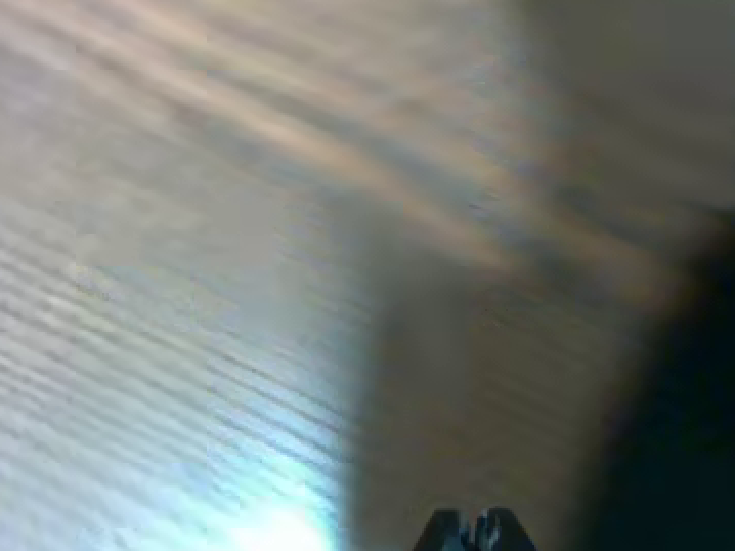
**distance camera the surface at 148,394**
I'd say 15.0 cm.

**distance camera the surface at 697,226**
I'd say 13.9 cm.

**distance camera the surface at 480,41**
I'd say 15.1 cm.

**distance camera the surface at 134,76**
I'd say 16.0 cm.

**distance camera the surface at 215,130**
I'd say 15.6 cm.

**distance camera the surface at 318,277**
I'd say 14.9 cm.

